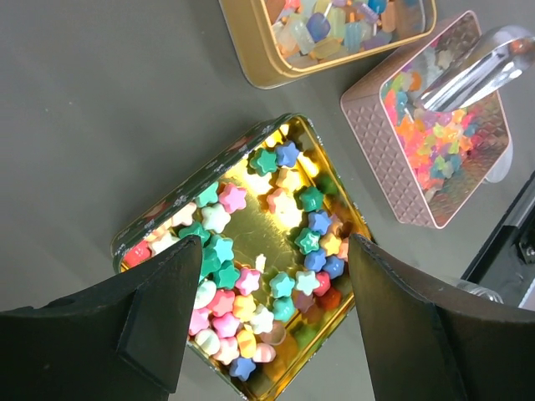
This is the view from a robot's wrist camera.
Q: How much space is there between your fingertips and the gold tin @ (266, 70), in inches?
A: 6.1
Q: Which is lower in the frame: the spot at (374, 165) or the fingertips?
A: the fingertips
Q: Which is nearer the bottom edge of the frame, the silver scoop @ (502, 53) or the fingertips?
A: the fingertips
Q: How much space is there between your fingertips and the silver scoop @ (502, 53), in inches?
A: 12.6
